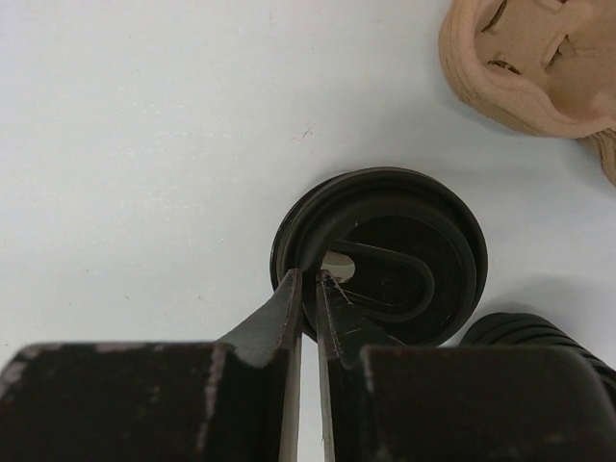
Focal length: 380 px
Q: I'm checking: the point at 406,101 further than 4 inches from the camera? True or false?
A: true
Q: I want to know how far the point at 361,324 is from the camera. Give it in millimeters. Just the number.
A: 90
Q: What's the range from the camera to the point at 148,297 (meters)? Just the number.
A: 0.269
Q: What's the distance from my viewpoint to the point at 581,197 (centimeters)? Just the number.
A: 26.9
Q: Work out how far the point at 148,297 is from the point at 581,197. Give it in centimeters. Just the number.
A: 32.1
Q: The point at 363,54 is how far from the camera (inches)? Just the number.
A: 9.2
